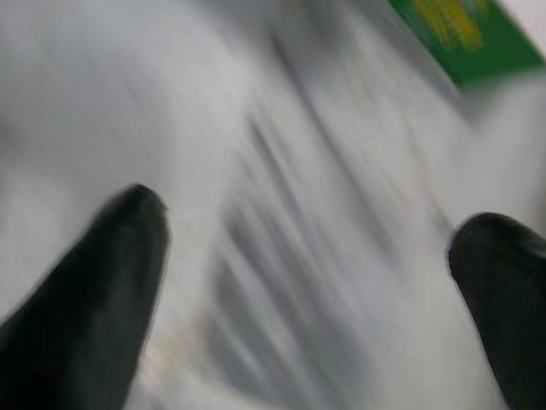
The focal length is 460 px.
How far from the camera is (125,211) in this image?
85mm

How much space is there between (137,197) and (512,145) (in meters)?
0.858

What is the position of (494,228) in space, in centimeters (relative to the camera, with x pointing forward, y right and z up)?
(9.0, 4.3, -0.5)

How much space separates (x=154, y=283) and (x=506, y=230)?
70 millimetres

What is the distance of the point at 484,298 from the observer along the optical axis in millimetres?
90

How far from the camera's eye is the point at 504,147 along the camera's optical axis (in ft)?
2.655

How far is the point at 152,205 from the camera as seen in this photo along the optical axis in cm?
9.6

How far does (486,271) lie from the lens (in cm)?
9.0

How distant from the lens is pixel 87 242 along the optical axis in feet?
0.243

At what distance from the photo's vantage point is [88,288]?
6.6cm

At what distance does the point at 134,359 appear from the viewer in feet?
0.292

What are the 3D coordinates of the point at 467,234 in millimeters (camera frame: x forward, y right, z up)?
(98, 41, -6)

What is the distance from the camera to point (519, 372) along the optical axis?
7.8 cm

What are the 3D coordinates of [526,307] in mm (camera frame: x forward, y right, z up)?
(76, 42, -17)

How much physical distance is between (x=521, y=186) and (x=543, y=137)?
104mm
